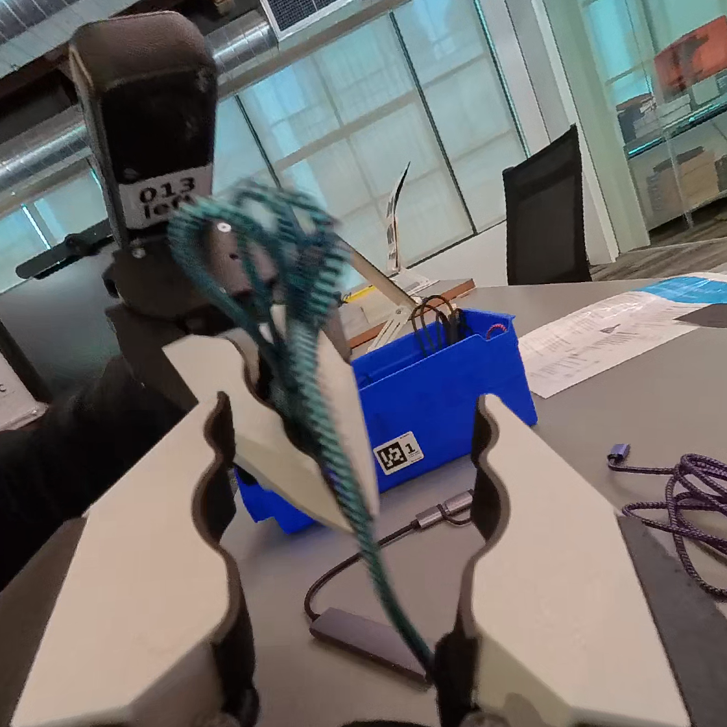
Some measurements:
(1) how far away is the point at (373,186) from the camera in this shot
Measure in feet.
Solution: Along the camera's viewing axis, the point at (373,186) is 17 feet out.
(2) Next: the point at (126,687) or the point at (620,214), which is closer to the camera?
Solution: The point at (126,687) and the point at (620,214) differ in depth, and the closer of them is the point at (126,687).
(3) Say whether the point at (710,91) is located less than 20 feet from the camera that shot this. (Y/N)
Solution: Y
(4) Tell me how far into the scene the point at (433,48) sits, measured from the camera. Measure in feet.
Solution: The camera is separated from the point at (433,48) by 17 feet.
